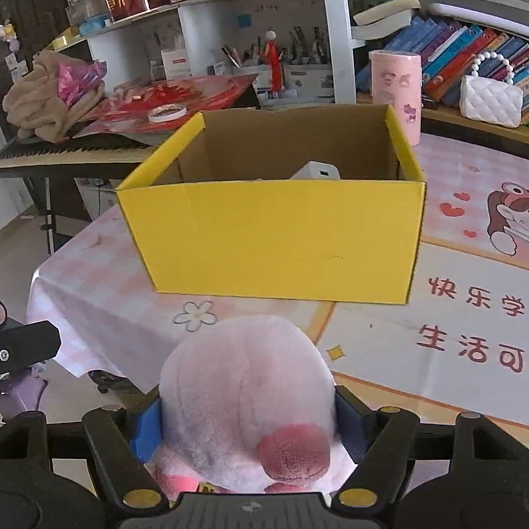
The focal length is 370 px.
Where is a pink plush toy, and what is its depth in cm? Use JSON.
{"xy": [247, 390], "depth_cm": 11.0}
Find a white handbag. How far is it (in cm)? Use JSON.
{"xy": [493, 101], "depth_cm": 47.9}
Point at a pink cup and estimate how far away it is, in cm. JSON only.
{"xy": [395, 70], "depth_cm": 44.9}
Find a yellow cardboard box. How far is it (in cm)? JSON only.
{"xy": [217, 219], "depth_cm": 27.6}
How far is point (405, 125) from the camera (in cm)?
50.9
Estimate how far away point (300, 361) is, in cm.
11.6
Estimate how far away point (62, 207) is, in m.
1.902
